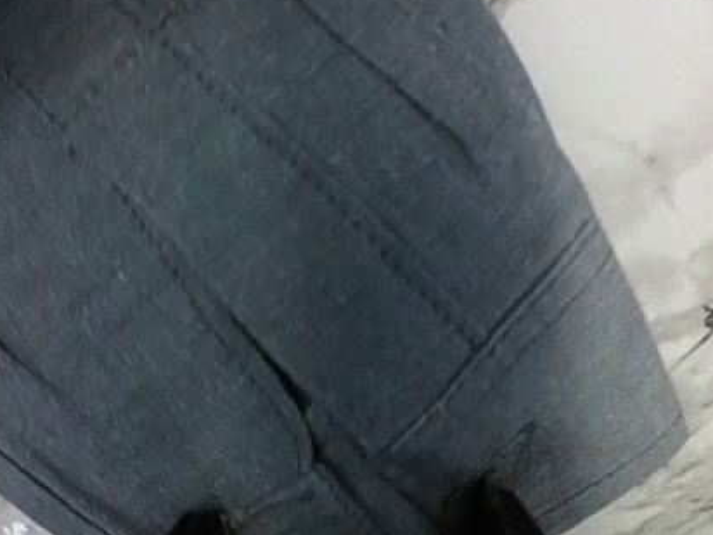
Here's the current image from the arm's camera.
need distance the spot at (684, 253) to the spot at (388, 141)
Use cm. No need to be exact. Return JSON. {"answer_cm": 6}
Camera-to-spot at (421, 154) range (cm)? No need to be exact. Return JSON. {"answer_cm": 9}
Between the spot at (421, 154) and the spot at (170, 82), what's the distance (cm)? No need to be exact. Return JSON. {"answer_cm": 4}
